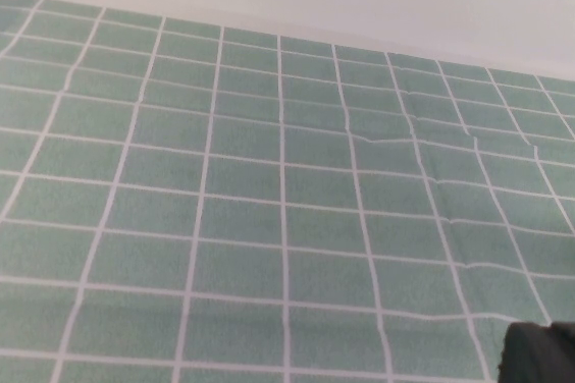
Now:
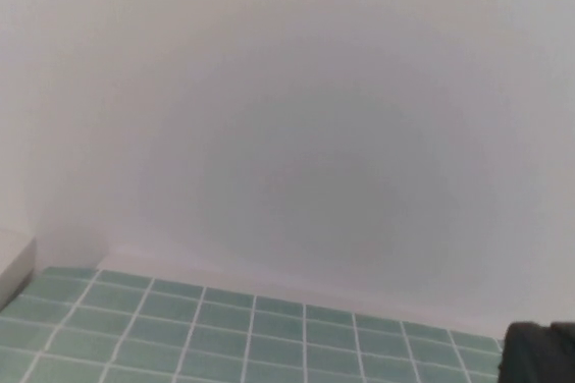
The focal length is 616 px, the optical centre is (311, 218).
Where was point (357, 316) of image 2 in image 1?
[337, 47]
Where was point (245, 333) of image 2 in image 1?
[213, 65]
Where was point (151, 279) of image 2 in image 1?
[101, 8]
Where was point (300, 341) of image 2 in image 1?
[274, 73]
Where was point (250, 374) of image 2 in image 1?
[220, 104]
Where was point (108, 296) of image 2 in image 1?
[54, 26]
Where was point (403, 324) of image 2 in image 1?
[388, 55]
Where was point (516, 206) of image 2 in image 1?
out of view
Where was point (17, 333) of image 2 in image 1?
out of view
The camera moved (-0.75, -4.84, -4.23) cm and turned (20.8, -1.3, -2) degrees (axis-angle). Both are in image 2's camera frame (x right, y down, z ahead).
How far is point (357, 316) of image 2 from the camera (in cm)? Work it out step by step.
Same point in image 1: (337, 47)
Lens distortion: small
Corrected for the turn = (337, 47) rotated by (-20.8, 1.3, 2) degrees = (352, 276)
Parallax in y = 276 − 316 = -40 px
Pixels from centre = 276 − 218 = 58 px
Depth = (focal length × move down − pixels from centre × move ahead) / parallax = (616 × (-4.84) − 58 × (-4.23)) / (-40) = (-2981.44 − (-245.34)) / (-40) = -2736.1 / (-40) = 68.4 cm
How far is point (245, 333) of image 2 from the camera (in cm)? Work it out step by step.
Same point in image 1: (213, 65)
Lens distortion: small
Corrected for the turn = (213, 65) rotated by (-20.8, 1.3, 2) degrees = (231, 289)
Parallax in y = 289 − 333 = -44 px
Pixels from centre = 289 − 218 = 71 px
Depth = (focal length × move down − pixels from centre × move ahead) / parallax = (616 × (-4.84) − 71 × (-4.23)) / (-44) = (-2981.44 − (-300.33)) / (-44) = -2681.11 / (-44) = 60.9 cm
